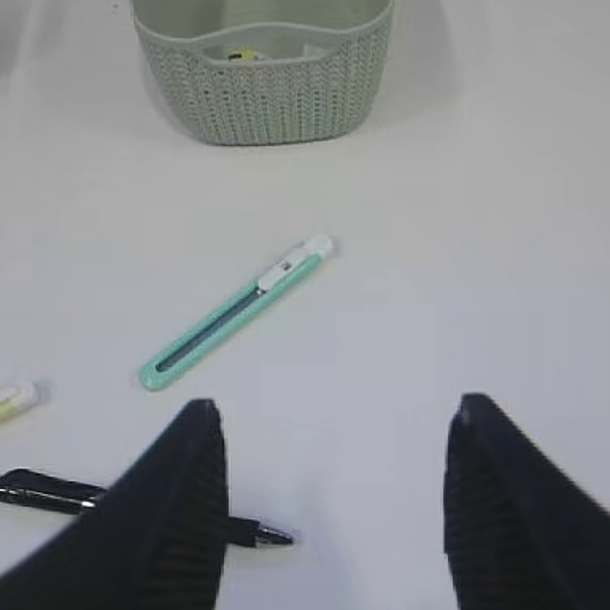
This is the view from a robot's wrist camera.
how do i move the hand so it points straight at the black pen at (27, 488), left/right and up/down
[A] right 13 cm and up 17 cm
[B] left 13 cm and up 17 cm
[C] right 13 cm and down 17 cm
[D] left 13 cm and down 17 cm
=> [D] left 13 cm and down 17 cm
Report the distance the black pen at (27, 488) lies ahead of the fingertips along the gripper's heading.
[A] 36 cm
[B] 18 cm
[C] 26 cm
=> [B] 18 cm
